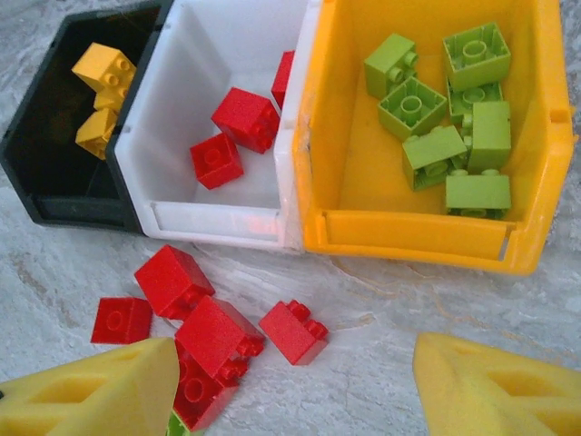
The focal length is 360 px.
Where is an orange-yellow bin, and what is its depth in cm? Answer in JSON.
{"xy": [338, 161], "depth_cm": 23.5}
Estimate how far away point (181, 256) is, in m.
0.248
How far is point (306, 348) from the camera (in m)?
0.191
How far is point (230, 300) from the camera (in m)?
0.250
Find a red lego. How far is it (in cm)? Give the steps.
Pixel: (172, 281)
Edge pixels: (150, 302), (196, 263)
Apparent size = √((196 − 150)² + (302 − 263)²) = 60 px
Actual size ≈ 4.2 cm
Distance from the camera = focal length × actual size ÷ apparent size = 360 × 4.2 ÷ 60 = 25.2 cm
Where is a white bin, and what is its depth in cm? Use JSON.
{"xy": [216, 45], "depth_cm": 28.8}
